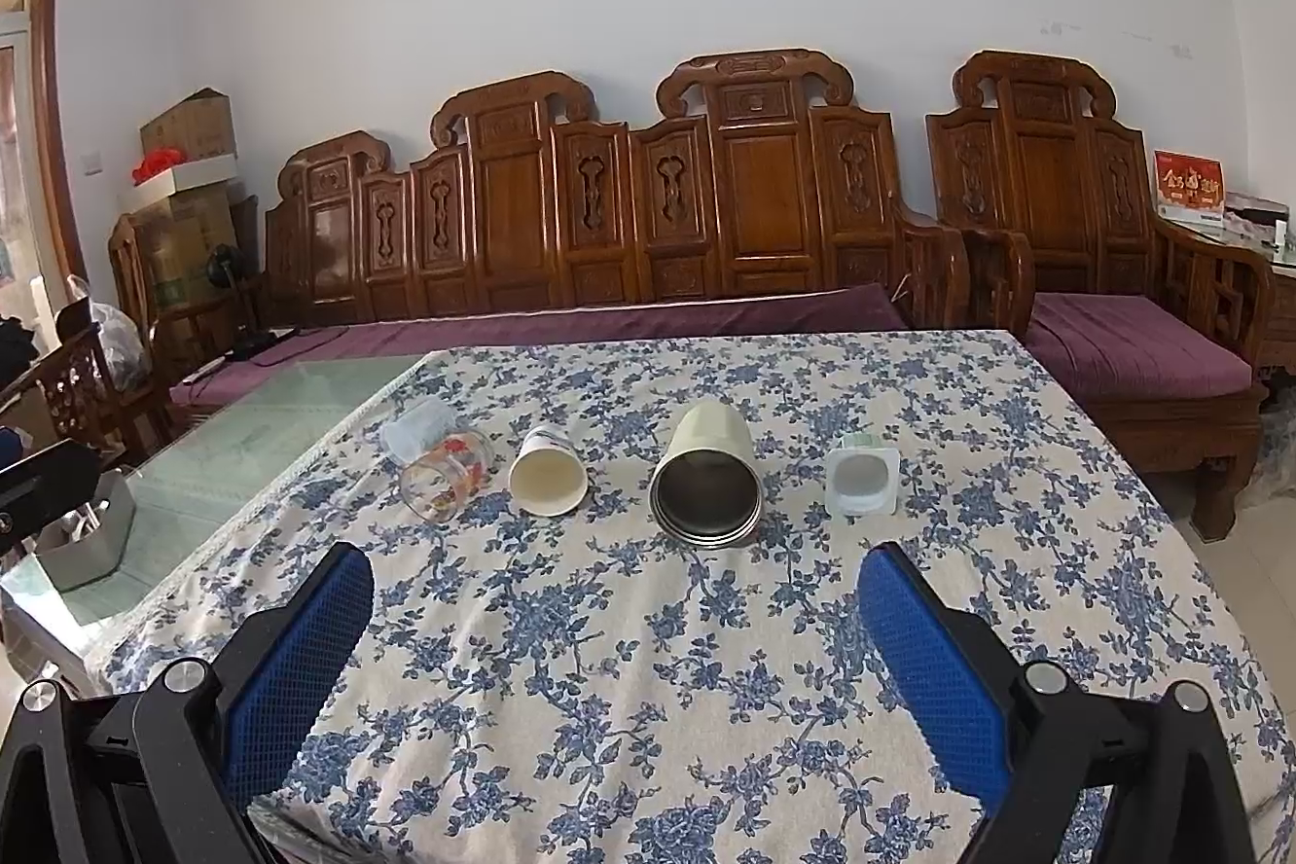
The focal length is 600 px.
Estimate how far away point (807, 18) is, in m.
1.327
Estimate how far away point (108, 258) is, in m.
1.656
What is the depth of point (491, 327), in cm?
157.2
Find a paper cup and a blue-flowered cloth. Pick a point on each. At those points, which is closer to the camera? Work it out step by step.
Paper cup: pixel (546, 472), depth: about 54.5 cm
Blue-flowered cloth: pixel (589, 731), depth: about 32.7 cm
Comparison: 32.7 < 54.5
Closer: blue-flowered cloth
